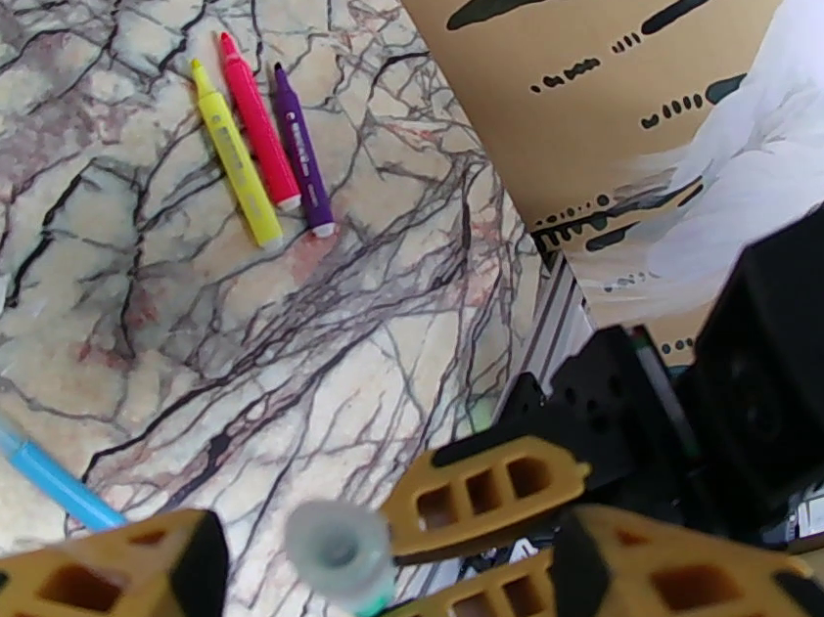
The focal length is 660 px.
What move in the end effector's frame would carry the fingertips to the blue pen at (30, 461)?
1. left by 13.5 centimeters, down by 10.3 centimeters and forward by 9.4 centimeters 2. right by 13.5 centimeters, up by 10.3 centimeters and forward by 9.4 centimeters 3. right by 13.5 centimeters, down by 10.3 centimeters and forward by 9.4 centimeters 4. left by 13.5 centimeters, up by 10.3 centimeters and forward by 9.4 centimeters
1. left by 13.5 centimeters, down by 10.3 centimeters and forward by 9.4 centimeters
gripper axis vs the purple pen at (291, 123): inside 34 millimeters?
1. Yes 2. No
2. No
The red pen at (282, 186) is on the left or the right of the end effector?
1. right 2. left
2. left
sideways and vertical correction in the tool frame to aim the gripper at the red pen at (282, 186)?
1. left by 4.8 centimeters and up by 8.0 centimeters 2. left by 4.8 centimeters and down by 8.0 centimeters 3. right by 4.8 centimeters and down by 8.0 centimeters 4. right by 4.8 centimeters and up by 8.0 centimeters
2. left by 4.8 centimeters and down by 8.0 centimeters
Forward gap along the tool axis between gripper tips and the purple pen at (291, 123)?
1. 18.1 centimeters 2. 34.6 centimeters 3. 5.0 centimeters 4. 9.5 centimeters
2. 34.6 centimeters
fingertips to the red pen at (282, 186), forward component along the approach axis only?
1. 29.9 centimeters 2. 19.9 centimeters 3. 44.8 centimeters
1. 29.9 centimeters
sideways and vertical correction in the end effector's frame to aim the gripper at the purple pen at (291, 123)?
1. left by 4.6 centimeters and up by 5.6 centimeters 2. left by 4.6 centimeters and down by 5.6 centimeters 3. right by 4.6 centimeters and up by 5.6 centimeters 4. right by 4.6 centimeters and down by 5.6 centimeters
2. left by 4.6 centimeters and down by 5.6 centimeters
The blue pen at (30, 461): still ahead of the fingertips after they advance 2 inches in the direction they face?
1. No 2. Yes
2. Yes
